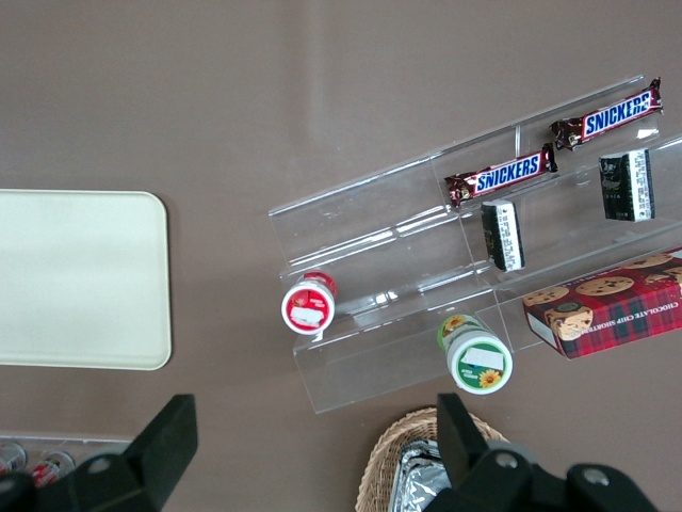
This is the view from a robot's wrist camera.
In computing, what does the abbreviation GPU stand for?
Graphics processing unit
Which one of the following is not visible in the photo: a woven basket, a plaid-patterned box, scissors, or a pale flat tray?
Scissors
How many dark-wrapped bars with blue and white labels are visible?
Two bars
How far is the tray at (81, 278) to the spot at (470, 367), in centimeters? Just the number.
55.6
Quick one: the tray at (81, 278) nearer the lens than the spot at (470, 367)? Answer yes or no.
no
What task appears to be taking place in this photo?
A gripper appears to be sorting or arranging packaged goods among containers on a table.
